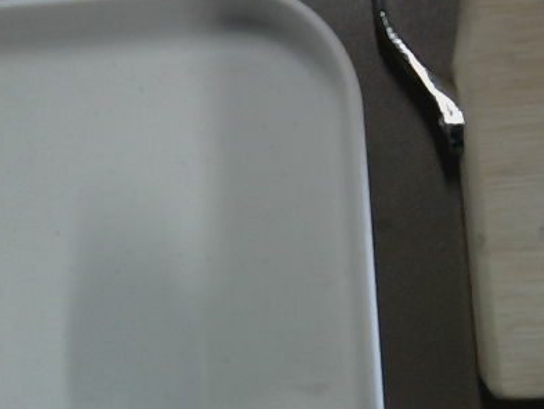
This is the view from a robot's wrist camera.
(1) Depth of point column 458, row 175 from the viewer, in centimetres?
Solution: 16.0
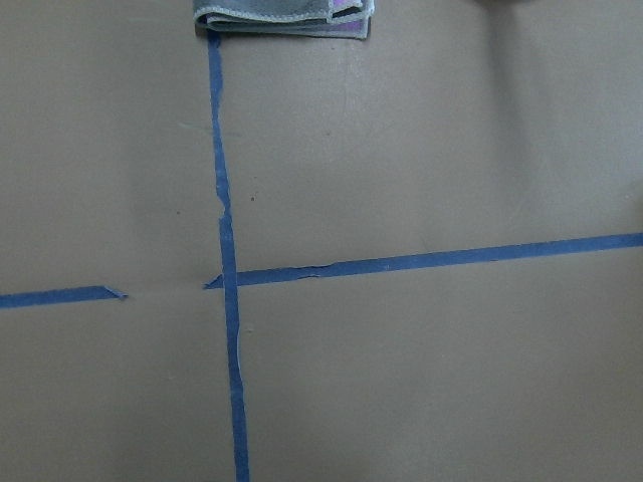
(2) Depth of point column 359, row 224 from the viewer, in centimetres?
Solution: 34.1
